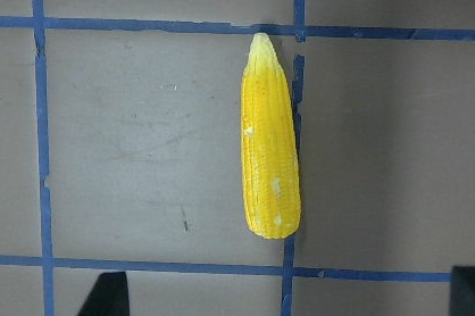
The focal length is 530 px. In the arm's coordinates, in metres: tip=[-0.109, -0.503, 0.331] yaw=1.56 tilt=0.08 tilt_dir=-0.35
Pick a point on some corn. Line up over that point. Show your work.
Corn: pixel (269, 167)
Going straight down, the gripper lands at: (267, 99)
Error right in the image ≈ 0.002 m
Error up in the image ≈ -0.058 m
Image right, in the arm's axes = (cos(yaw), sin(yaw)) = (cos(1.56), sin(1.56)) = (0.011, 1.000)
Image up, in the arm's axes = (-sin(yaw), cos(yaw)) = (-1.000, 0.011)
Move = error right × image right + error up × image up = 0.002 × (0.011, 1.000) + (-0.058) × (-1.000, 0.011) = (0.058, 0.001) m
Target = tip + move = (-0.109, -0.503) + (0.058, 0.001) = (-0.051, -0.502) m
Length of the move = √(0.058² + 0.001²) = 0.058 m
Already lined up (within 0.02 m)? 0.058 ≥ 0.02, so no
